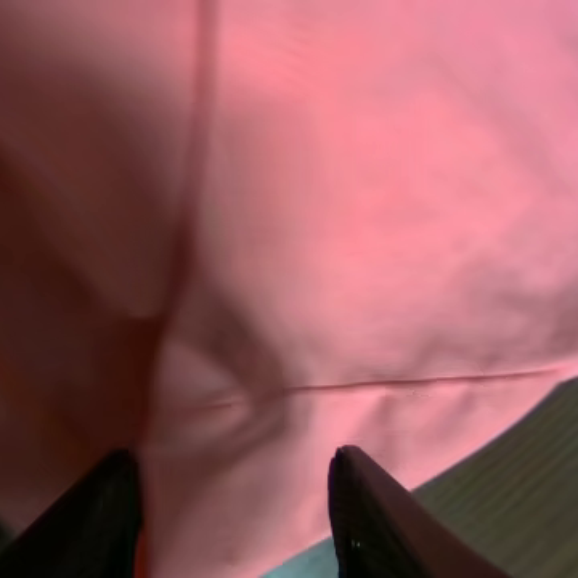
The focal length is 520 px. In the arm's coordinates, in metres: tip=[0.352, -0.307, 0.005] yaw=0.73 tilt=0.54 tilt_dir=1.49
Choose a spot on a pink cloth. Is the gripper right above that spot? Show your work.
Pink cloth: pixel (418, 185)
Spot straight below the gripper: (209, 453)
Error right in the image ~ 0.051 m
Error up in the image ~ 0.055 m
Image right, in the arm's axes = (cos(yaw), sin(yaw)) = (cos(0.73), sin(0.73)) = (0.745, 0.667)
Image up, in the arm's axes = (-sin(yaw), cos(yaw)) = (-0.667, 0.745)
Move = error right * image right + error up * image up = 0.051 * (0.745, 0.667) + 0.055 * (-0.667, 0.745) = (0.001, 0.075) m
Target = tip + move = (0.352, -0.307) + (0.001, 0.075) = (0.353, -0.232) m
Distance to move = sqrt(0.001**2 + 0.075**2) = 0.075 m
Lined up (within 0.02 m)? 0.075 >= 0.02, so no
